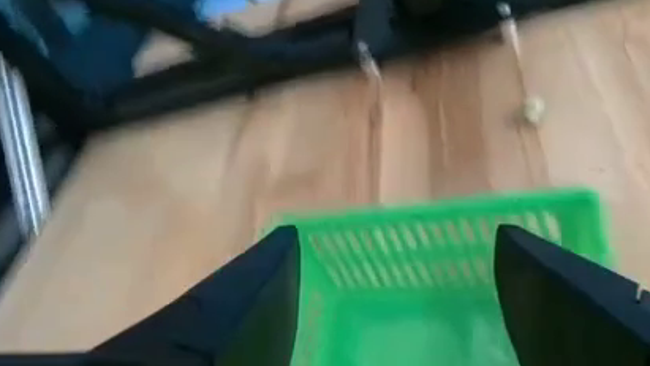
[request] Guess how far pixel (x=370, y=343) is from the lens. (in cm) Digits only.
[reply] 25.6
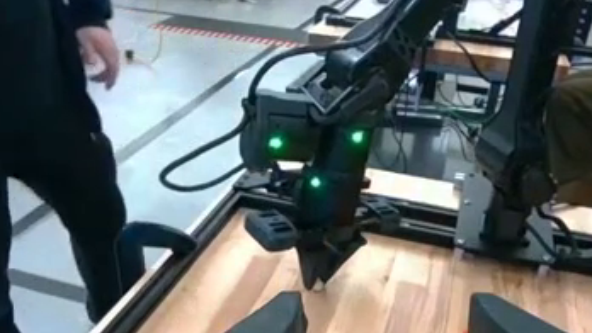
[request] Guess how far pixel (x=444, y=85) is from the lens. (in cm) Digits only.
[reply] 295.5
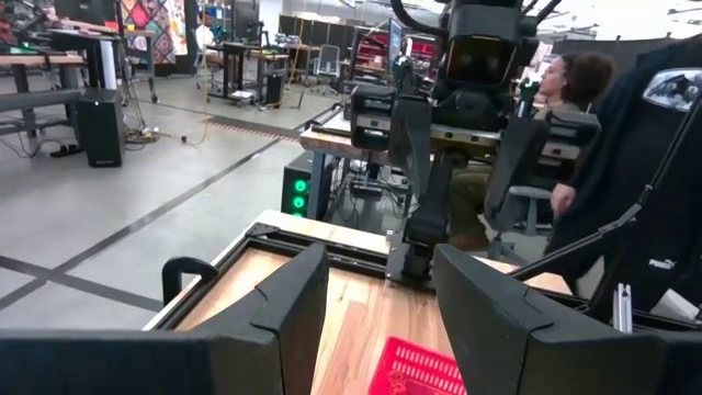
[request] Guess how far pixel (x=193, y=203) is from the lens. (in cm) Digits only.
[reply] 283.6
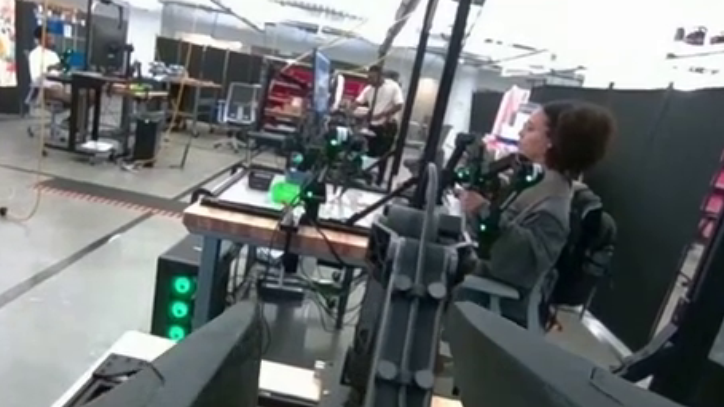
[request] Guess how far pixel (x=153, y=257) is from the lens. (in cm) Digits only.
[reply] 349.8
